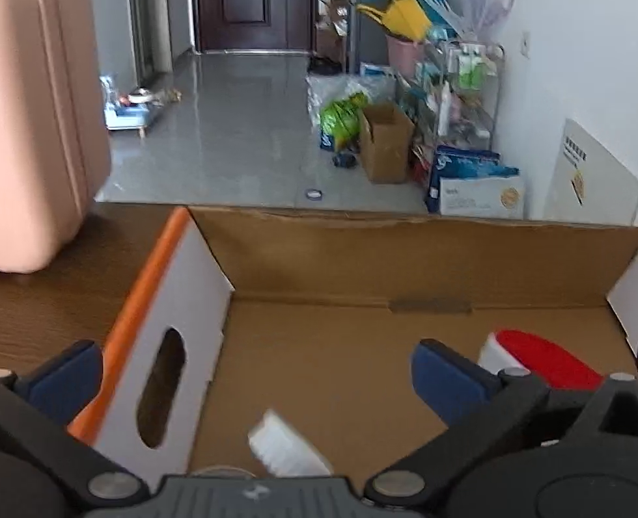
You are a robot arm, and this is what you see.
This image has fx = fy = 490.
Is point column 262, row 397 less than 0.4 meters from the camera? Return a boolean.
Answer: true
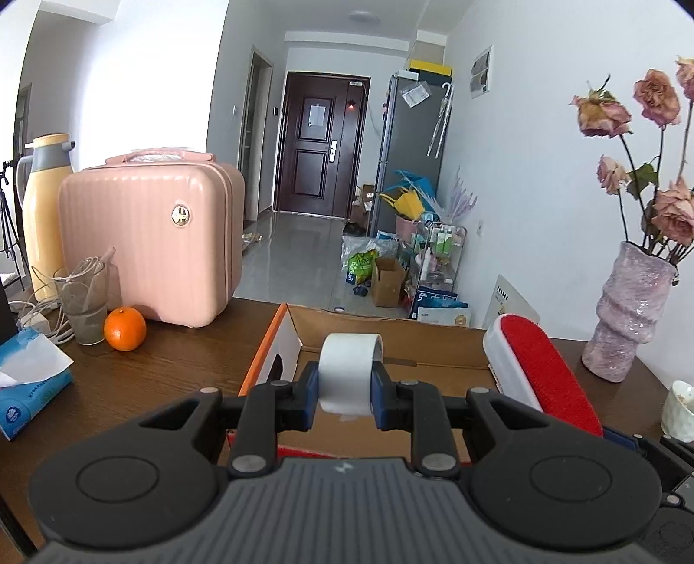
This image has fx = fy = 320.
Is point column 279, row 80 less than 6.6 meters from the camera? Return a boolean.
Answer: true
